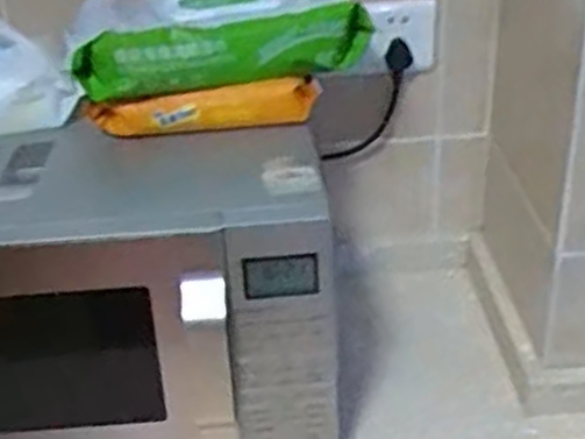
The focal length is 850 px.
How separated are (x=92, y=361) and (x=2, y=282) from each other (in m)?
0.111

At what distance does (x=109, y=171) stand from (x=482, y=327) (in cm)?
51.9

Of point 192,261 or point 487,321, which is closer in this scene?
point 192,261

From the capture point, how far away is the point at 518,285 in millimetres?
1167

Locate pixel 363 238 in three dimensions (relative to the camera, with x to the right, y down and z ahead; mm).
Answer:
(94, 25, 1142)

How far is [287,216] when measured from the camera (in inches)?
28.36

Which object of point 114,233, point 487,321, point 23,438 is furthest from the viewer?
point 487,321

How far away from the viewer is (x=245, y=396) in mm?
776

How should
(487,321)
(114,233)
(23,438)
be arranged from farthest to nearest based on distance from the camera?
(487,321) → (23,438) → (114,233)

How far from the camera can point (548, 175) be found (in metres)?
1.121

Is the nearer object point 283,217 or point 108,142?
point 283,217

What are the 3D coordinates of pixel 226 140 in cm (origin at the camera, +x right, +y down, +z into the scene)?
(-6.5, -7.8, 83.9)

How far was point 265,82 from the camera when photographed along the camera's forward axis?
2.782 feet

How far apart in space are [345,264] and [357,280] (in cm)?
2.7

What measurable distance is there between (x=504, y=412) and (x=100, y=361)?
17.06 inches

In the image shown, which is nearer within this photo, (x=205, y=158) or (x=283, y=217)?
(x=283, y=217)

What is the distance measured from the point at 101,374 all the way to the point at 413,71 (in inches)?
20.26

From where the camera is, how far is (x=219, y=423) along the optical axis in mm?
789

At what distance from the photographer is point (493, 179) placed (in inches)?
44.10

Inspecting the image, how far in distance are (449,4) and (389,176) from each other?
0.232 m

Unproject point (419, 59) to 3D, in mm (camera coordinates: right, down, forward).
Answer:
(149, -188, 1015)

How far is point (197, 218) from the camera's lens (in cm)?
71.8

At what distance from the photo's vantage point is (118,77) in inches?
30.79
